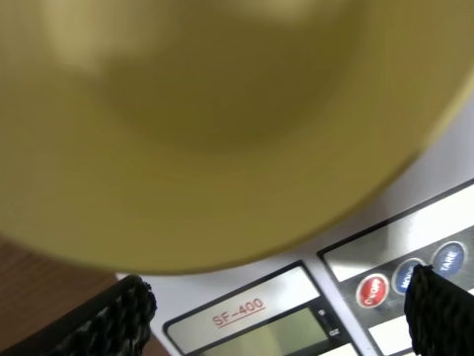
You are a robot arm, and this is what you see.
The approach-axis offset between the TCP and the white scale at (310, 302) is 1.8 cm.
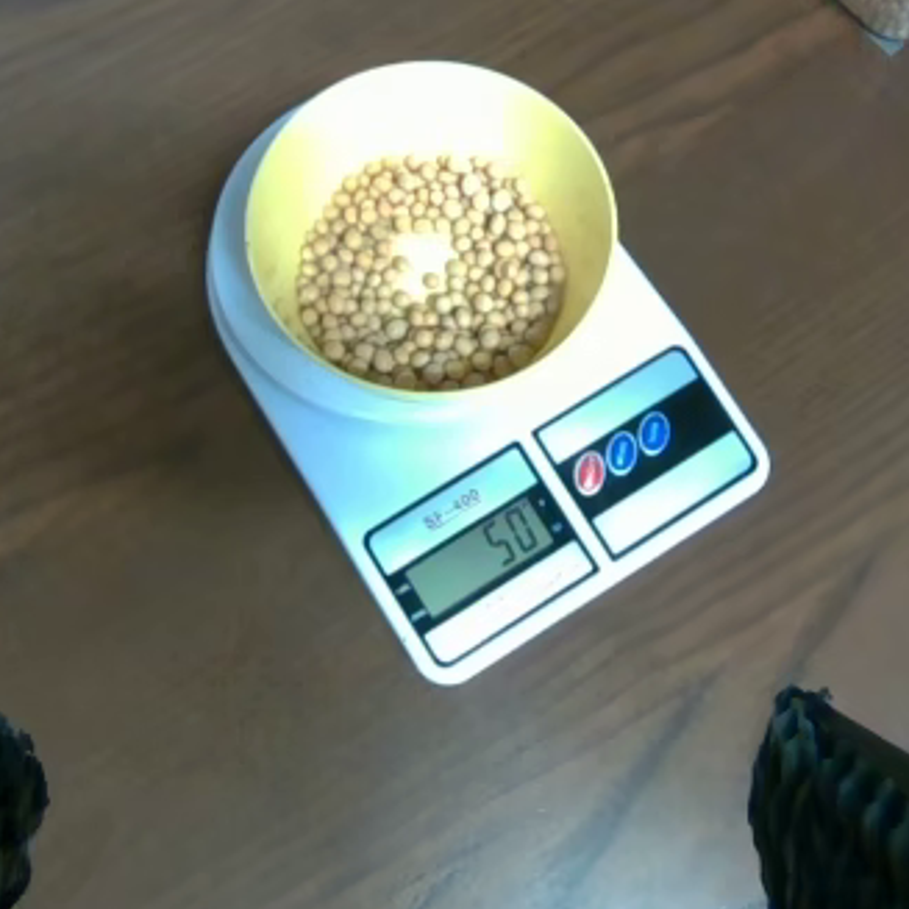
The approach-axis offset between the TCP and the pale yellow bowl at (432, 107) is 26.3 cm.
